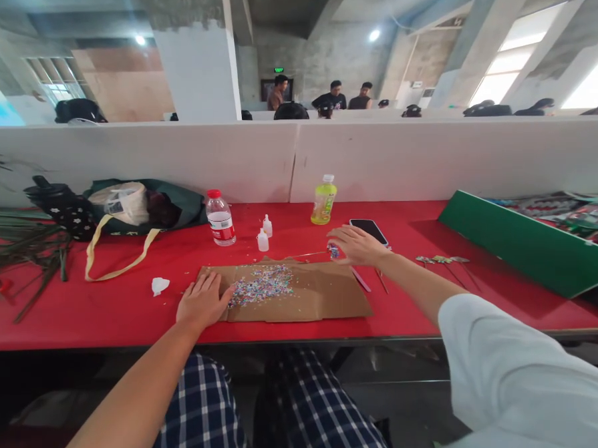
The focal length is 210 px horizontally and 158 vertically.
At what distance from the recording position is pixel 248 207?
2.825ft

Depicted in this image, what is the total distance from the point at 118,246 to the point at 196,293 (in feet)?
1.293

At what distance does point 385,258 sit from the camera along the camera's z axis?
0.430 m

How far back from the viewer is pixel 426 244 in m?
0.692

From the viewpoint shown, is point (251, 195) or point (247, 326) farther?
point (251, 195)

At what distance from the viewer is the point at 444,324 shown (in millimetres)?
284

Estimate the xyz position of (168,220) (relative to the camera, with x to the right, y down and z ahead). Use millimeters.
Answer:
(-424, -14, 643)

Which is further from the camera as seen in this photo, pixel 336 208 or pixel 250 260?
pixel 336 208

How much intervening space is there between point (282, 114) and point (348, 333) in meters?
1.168

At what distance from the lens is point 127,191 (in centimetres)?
60.8

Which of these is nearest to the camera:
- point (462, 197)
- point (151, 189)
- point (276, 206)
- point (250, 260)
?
point (250, 260)

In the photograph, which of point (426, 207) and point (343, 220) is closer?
point (343, 220)

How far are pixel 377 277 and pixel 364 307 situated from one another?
0.377ft

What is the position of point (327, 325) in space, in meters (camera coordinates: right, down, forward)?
(0.051, 0.253, 0.413)

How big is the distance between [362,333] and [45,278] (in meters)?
0.755

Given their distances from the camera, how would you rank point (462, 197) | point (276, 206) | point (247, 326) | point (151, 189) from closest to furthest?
1. point (247, 326)
2. point (151, 189)
3. point (462, 197)
4. point (276, 206)

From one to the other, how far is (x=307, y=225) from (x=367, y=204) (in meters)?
0.325

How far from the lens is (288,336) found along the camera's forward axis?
38.8 centimetres

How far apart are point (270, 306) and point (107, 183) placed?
766 mm

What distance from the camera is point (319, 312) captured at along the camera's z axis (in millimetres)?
429

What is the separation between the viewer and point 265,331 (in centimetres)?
38.8

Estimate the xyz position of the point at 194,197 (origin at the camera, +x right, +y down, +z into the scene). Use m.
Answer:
(-0.349, -0.119, 0.673)

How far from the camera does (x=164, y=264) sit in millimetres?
528
